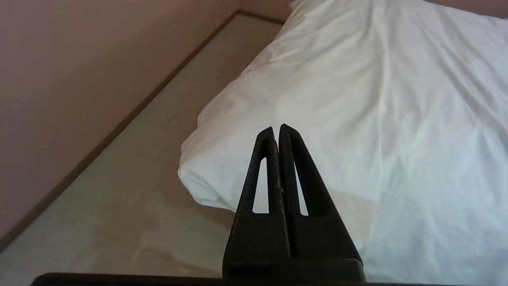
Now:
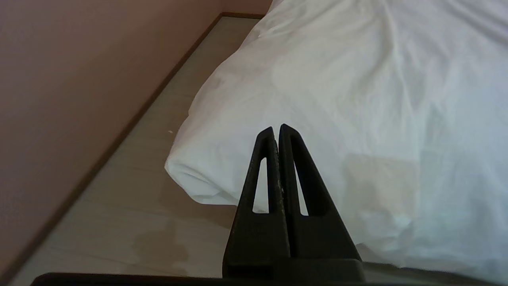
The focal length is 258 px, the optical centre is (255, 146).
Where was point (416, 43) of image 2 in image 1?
[401, 96]
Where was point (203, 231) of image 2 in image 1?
[192, 221]
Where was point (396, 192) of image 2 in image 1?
[356, 223]
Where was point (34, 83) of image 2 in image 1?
[61, 65]
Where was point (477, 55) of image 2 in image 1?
[447, 116]
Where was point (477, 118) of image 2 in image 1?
[430, 173]
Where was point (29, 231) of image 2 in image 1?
[36, 197]
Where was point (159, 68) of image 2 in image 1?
[172, 59]
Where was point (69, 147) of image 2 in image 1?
[81, 126]
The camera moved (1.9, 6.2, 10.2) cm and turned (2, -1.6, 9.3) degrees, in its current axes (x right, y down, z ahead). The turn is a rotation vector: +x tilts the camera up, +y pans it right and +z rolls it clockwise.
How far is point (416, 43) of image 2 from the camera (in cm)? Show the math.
Same point in image 1: (401, 96)
Lens distortion: small
Without the rotation = (401, 96) rotated by (-2, 1.6, -9.3) degrees = (400, 81)
Parallax in y = 81 − 43 = 38 px
Pixels from centre = 81 − 146 = -65 px
Depth = (focal length × move down − pixels from centre × move ahead) ÷ parallax = (258 × 6.2 − (-65) × 10.2) ÷ 38 = (1599.6 − (-663)) ÷ 38 = 2262.6 ÷ 38 = 59.5 cm
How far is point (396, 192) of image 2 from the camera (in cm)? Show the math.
Same point in image 1: (356, 223)
Lens distortion: small
Without the rotation = (356, 223) rotated by (-2, 1.6, -9.3) degrees = (378, 215)
Parallax in y = 215 − 192 = 23 px
Pixels from centre = 215 − 146 = 69 px
Depth = (focal length × move down − pixels from centre × move ahead) ÷ parallax = (258 × 6.2 − 69 × 10.2) ÷ 23 = (1599.6 − 703.8) ÷ 23 = 895.8 ÷ 23 = 38.9 cm
